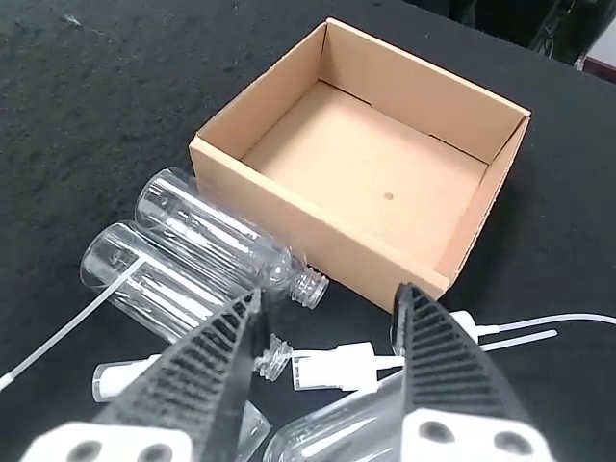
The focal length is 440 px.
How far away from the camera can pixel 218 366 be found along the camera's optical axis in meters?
0.099

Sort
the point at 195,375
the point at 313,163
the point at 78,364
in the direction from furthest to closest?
1. the point at 313,163
2. the point at 78,364
3. the point at 195,375

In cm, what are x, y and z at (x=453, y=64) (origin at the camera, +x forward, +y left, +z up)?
(36.2, -12.4, 13.3)

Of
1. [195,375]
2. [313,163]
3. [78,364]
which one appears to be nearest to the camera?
[195,375]

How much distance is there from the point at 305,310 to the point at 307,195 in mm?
77

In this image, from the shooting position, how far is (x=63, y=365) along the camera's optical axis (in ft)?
0.718

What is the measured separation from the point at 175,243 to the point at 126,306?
41mm

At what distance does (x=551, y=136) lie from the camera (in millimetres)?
330

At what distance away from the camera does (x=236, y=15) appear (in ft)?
1.207

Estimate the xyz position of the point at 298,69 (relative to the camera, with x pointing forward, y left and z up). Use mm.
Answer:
(297, 2, 107)

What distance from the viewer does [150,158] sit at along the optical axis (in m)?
0.286

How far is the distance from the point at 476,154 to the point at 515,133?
0.035 meters

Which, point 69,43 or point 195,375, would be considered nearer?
point 195,375

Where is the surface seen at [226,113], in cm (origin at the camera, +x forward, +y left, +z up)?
(24.6, 4.3, 6.4)

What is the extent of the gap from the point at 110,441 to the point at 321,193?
0.723ft

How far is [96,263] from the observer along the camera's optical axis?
0.766 ft

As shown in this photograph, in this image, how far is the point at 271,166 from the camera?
291mm

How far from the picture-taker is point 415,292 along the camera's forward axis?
127 mm

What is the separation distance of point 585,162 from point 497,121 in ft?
0.298

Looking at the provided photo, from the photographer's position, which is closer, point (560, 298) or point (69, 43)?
point (560, 298)

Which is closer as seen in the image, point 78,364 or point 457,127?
point 78,364

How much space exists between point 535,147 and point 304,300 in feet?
0.708

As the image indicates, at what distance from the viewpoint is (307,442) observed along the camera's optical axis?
202 mm
